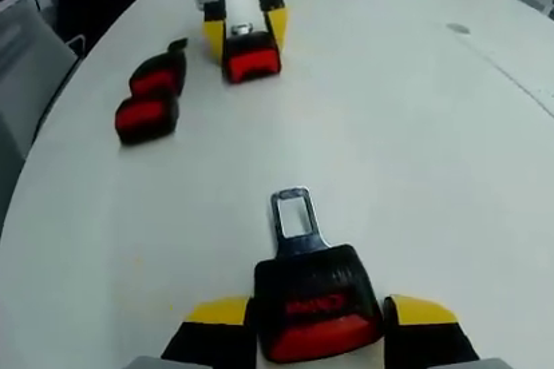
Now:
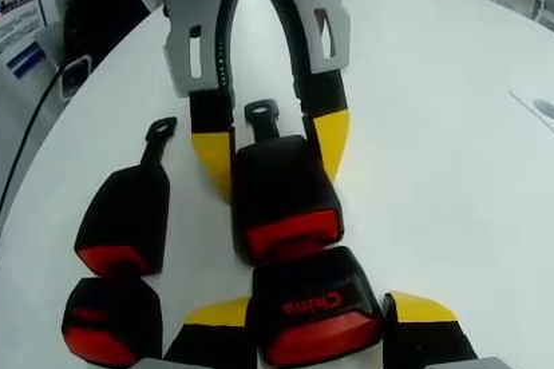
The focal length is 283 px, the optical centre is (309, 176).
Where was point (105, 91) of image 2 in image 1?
[122, 40]
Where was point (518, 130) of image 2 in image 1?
[416, 37]
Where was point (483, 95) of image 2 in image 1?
[395, 21]
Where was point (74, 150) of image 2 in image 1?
[105, 71]
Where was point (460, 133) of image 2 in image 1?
[367, 37]
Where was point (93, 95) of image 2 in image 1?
[112, 44]
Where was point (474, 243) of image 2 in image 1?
[359, 79]
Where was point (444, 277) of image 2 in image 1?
[336, 89]
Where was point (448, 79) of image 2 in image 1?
[371, 14]
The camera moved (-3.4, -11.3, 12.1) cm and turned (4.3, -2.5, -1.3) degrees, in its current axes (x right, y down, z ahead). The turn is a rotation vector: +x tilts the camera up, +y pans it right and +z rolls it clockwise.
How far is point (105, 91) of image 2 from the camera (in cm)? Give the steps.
Match in image 1: (122, 40)
Lens distortion: too large to triangulate
Depth ~ 32.1 cm
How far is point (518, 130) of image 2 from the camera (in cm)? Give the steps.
Match in image 1: (416, 37)
Lens distortion: too large to triangulate
Depth ~ 20.7 cm
